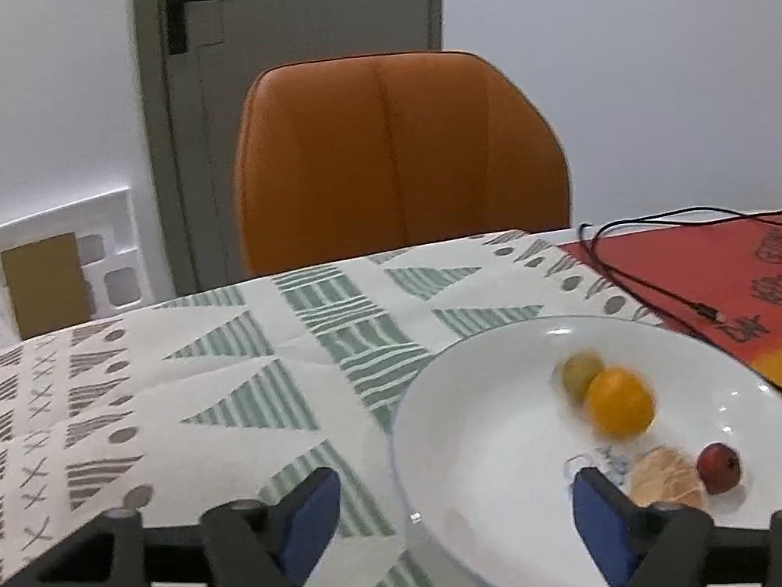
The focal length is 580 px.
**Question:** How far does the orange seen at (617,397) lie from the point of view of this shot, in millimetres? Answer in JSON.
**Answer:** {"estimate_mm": 290}

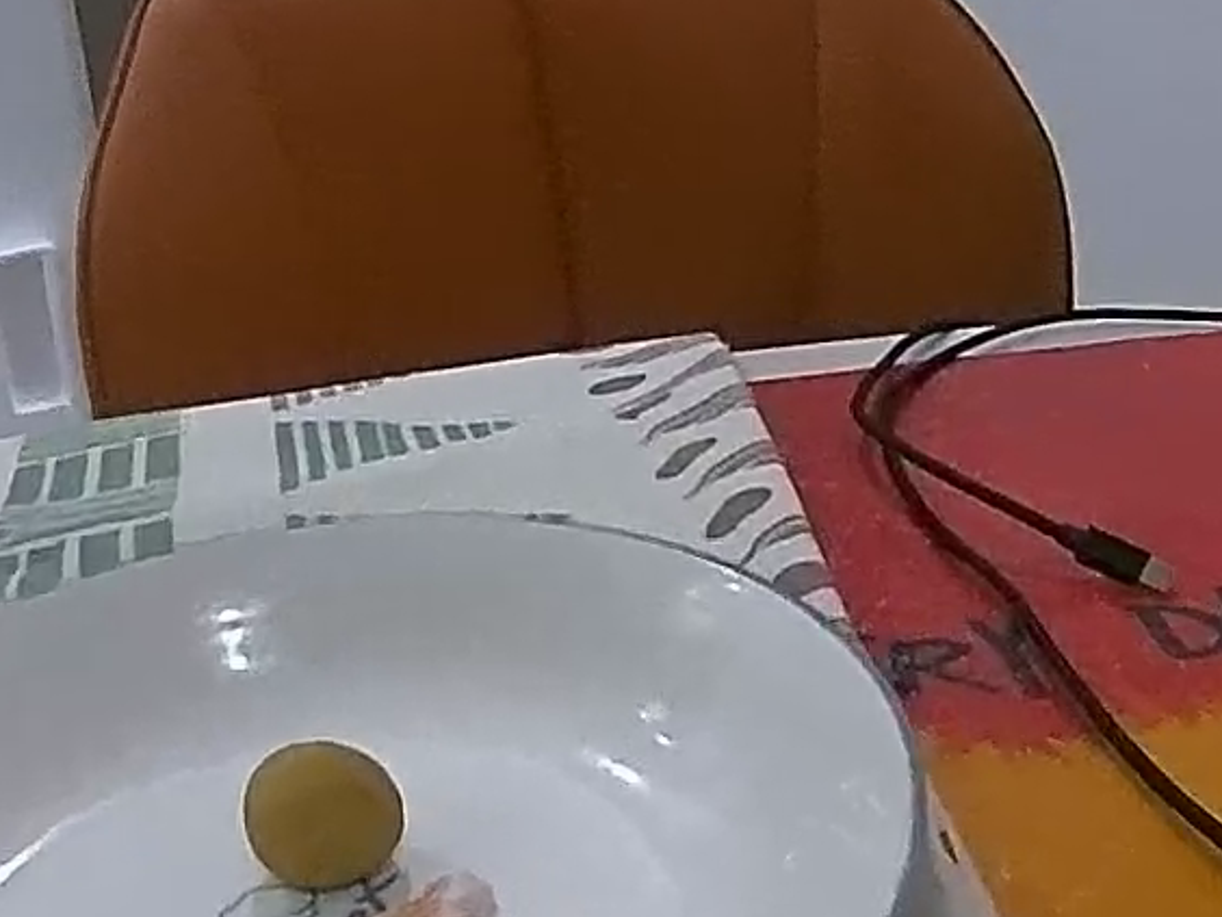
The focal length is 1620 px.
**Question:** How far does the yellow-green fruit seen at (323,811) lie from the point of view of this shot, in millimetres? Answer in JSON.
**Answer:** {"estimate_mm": 283}

